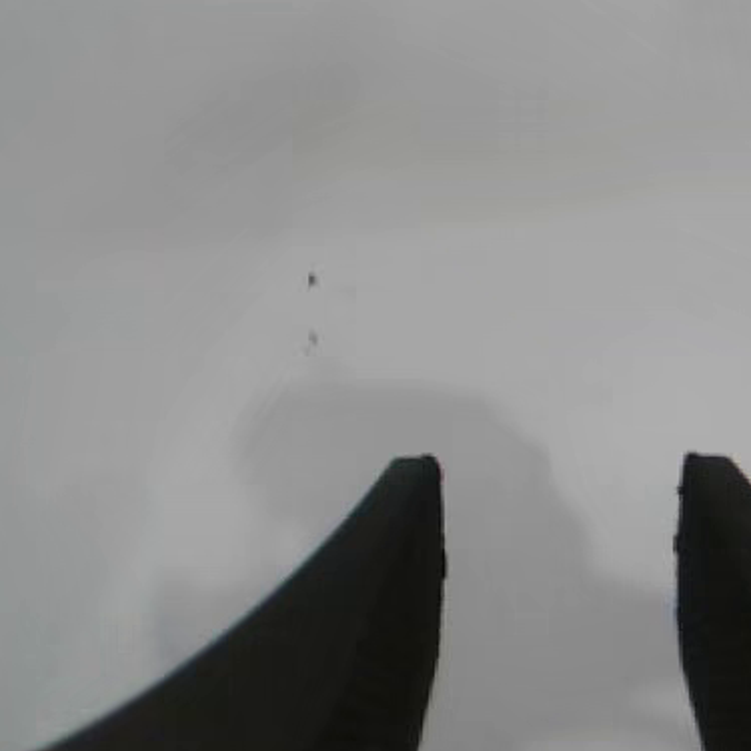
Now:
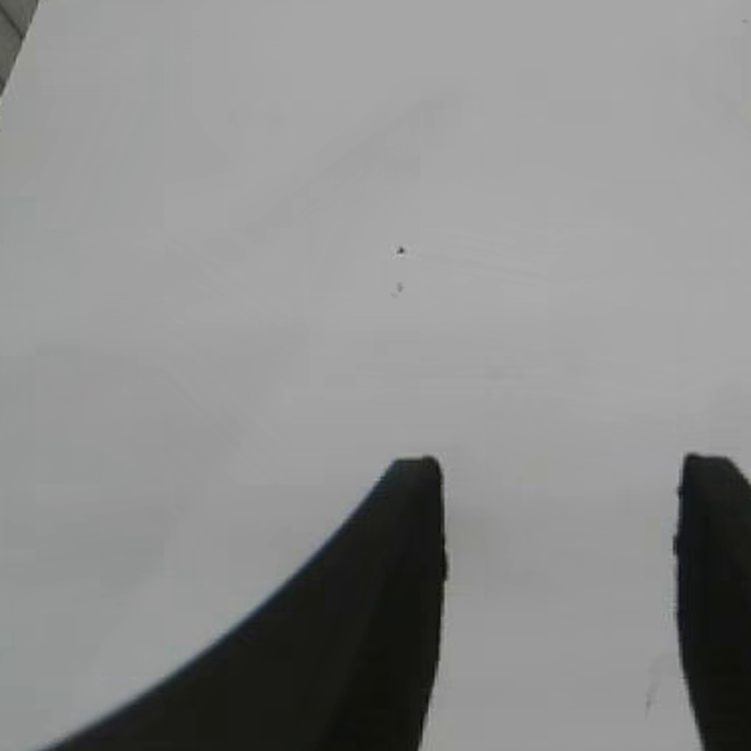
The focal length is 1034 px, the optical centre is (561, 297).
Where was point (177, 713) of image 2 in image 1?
on the gripper
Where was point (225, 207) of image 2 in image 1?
[64, 201]
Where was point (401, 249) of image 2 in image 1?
[308, 283]
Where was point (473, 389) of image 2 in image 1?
hidden
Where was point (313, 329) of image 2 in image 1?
[198, 408]
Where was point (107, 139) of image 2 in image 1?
out of view
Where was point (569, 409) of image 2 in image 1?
[525, 542]
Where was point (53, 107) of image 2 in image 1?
out of view
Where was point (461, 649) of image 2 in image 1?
out of view
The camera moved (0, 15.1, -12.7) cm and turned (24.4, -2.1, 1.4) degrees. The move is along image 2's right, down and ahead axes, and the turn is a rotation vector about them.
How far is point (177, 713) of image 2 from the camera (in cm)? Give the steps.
Match in image 1: it moves with the camera, so can't triangulate
Estimated depth ~ 7.1 cm
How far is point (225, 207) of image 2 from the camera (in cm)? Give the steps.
Match in image 1: (64, 201)
Lens distortion: small
Corrected for the turn = (64, 201) rotated by (-24.4, 2.1, -1.4) degrees = (87, 665)
Disparity in y = 665 - 207 = 458 px
Pixels from centre = 665 - 297 = 368 px
Depth = (focal length * move down - pixels from centre * move ahead) / disparity = (1034 * 15.1 - 368 * (-12.7)) / 458 = (15613.4 - (-4673.6)) / 458 = 20287 / 458 = 44.3 cm
